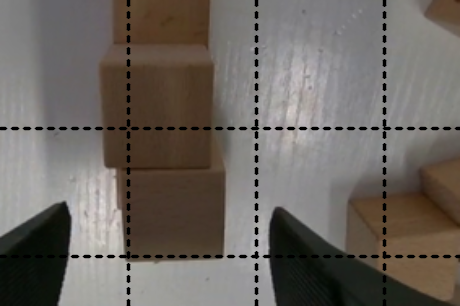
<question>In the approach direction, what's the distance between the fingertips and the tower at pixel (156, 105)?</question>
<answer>10 millimetres</answer>
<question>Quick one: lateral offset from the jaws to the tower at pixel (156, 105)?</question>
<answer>Left 2 millimetres</answer>
